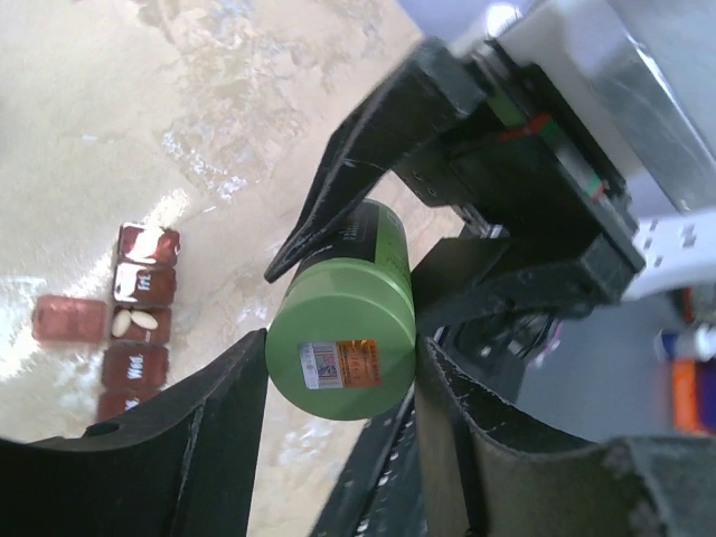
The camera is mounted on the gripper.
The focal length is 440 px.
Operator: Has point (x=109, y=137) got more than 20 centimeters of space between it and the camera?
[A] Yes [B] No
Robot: [A] Yes
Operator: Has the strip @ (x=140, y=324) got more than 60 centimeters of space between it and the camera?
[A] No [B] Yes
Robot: [A] No
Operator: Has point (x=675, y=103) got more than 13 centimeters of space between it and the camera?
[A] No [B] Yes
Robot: [A] No
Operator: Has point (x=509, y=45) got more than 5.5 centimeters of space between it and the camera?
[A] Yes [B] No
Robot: [A] Yes
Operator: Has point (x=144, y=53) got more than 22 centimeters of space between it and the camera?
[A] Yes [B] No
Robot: [A] Yes
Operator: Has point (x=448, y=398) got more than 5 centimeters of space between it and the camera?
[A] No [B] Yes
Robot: [B] Yes
